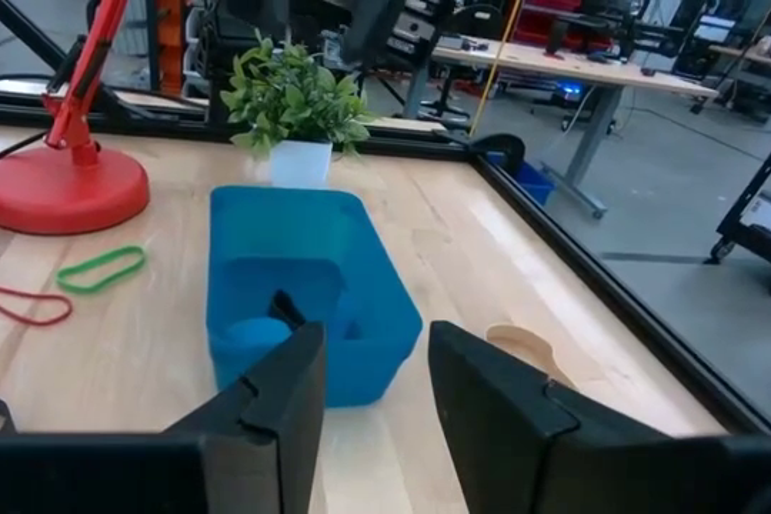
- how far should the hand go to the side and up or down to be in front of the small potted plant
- You'd go 1.6 inches left and 1.4 inches up.
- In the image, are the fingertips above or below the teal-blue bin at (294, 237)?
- In the image, the fingertips are below the teal-blue bin at (294, 237).
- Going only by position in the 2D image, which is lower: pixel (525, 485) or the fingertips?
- In the 2D image, pixel (525, 485) appears lower than the fingertips.
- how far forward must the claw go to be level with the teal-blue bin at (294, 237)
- 11.9 inches along the approach axis.
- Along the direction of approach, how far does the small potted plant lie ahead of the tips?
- The small potted plant: 15.1 inches.
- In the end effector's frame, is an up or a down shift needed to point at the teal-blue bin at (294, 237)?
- Move the gripper down.
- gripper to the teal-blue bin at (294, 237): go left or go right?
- Pretty sure it's left.
